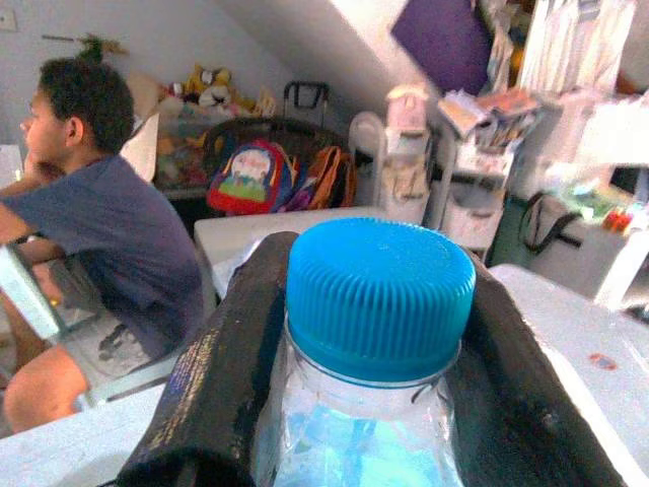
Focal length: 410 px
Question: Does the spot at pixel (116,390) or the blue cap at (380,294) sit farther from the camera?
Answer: spot at pixel (116,390)

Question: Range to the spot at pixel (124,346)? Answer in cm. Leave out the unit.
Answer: 84.9

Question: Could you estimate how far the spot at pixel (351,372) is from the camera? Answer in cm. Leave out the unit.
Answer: 6.2

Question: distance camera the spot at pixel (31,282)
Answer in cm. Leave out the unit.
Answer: 74.5

